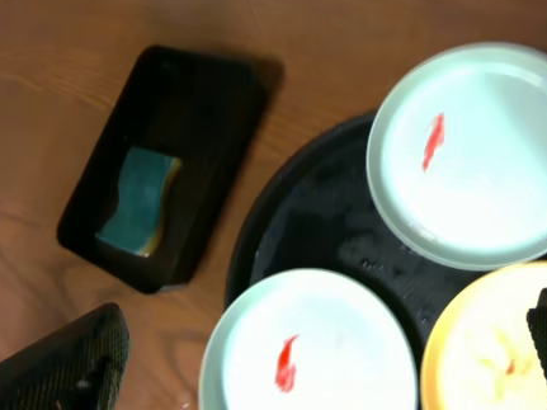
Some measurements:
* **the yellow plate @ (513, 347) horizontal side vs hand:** right
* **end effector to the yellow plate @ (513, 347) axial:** 16.1 centimetres
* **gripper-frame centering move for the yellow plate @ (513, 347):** right: 14.8 centimetres, then down: 17.5 centimetres
